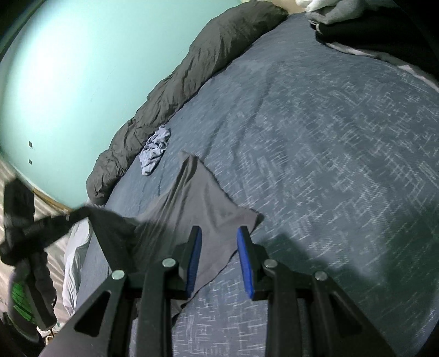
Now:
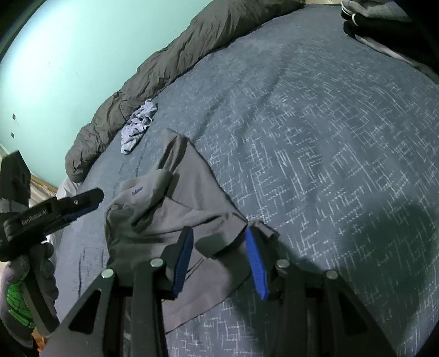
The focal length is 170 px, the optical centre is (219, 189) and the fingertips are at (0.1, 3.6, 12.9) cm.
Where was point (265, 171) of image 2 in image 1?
[250, 173]
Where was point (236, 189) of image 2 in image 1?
[232, 189]
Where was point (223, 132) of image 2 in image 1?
[223, 149]
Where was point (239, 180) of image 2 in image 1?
[234, 182]
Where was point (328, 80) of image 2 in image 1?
[298, 95]
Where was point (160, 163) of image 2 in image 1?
[177, 179]
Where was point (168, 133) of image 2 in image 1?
[182, 154]
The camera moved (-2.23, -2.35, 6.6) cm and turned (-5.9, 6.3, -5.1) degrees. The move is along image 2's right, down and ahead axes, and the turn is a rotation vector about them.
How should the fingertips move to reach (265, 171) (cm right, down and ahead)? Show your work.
In image 1: (250, 173)
Lens distortion: small
With the camera's turn undone = (250, 173) rotated by (5.9, -6.3, 5.1) degrees = (233, 157)
Shift in x = 233 - 265 = -32 px
Pixels from centre = 233 - 219 = 14 px
Depth = (focal length × move right - pixels from centre × move ahead) / shift = (170 × (-2.23) - 14 × 6.6) / (-32) = (-379.1 - 92.4) / (-32) = -471.5 / (-32) = 14.7 cm
Right of the camera = (x - centre x) × depth / focal length = (265 - 219) × 14.7 / 170 = 4.0 cm
Down from the camera = (y - centre y) × depth / focal length = (171 - 189) × 14.7 / 170 = -1.6 cm
From the fingertips = (right, down, depth) - fingertips = (4.0, -1.6, 14.7) - (0.1, 3.6, 12.9) = (3.9, -5.2, 1.8) cm
Between the fingers? no
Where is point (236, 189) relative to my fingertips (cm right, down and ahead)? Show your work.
In image 1: (232, 189)
Lens distortion: small
With the camera's turn undone = (232, 189) rotated by (5.9, -6.3, 5.1) degrees = (214, 172)
Shift in x = 214 - 236 = -22 px
Pixels from centre = 214 - 219 = -5 px
Depth = (focal length × move right - pixels from centre × move ahead) / shift = (170 × (-2.23) - (-5) × 6.6) / (-22) = (-379.1 - (-33)) / (-22) = -346.1 / (-22) = 15.7 cm
Right of the camera = (x - centre x) × depth / focal length = (236 - 219) × 15.7 / 170 = 1.6 cm
Down from the camera = (y - centre y) × depth / focal length = (189 - 189) × 15.7 / 170 = 0.0 cm
From the fingertips = (right, down, depth) - fingertips = (1.6, 0.0, 15.7) - (0.1, 3.6, 12.9) = (1.5, -3.6, 2.8) cm
Between the fingers? no
